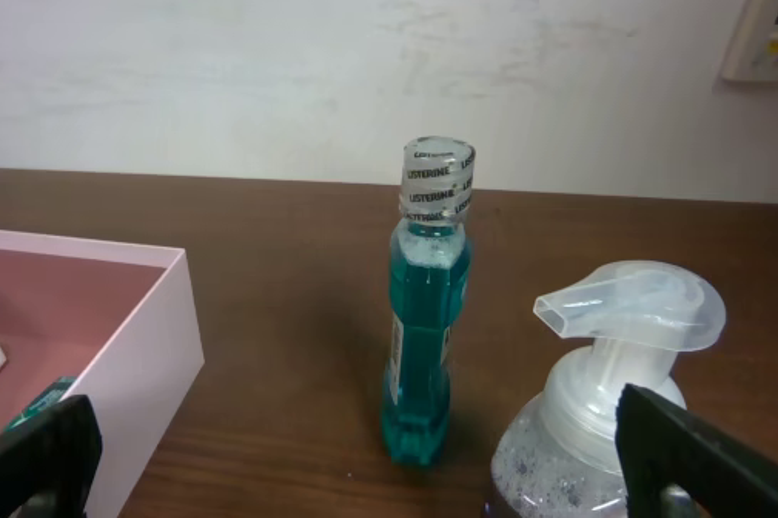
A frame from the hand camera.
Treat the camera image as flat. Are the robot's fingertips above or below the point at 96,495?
above
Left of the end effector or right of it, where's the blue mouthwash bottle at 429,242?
right
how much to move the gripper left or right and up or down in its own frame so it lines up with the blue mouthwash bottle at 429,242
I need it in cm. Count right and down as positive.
3.9, 2.0
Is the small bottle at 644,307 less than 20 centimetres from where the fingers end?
yes
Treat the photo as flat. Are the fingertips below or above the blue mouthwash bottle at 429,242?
below
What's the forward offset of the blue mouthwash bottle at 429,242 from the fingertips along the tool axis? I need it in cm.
12.5
